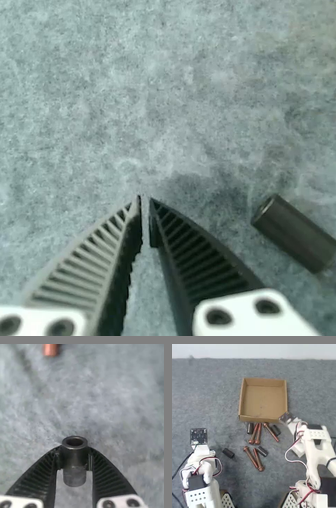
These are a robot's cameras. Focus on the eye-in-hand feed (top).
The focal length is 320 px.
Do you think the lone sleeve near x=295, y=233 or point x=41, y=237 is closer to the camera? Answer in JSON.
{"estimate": "lone sleeve near x=295, y=233"}

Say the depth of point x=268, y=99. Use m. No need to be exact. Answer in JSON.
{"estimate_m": 0.15}

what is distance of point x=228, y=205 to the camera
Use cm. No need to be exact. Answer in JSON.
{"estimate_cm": 14}

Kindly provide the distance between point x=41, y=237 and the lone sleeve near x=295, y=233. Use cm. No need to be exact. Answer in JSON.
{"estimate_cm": 11}

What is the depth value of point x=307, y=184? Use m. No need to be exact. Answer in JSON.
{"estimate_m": 0.14}

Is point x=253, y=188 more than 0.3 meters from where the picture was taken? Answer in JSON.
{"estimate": false}

